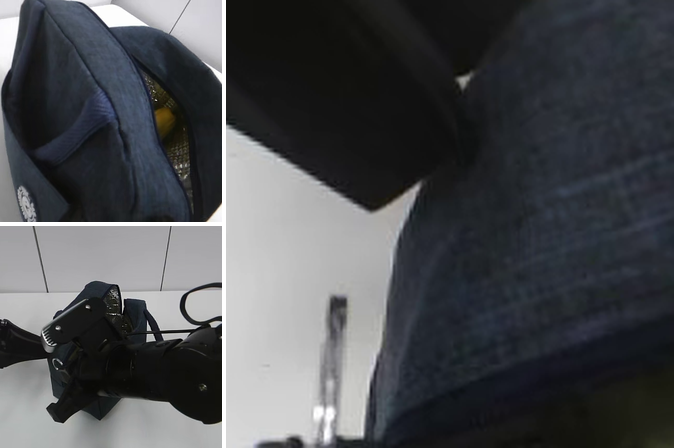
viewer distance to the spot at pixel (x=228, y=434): 29.3 centimetres
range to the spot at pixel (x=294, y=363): 30.9 centimetres
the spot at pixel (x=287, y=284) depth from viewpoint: 32.5 centimetres
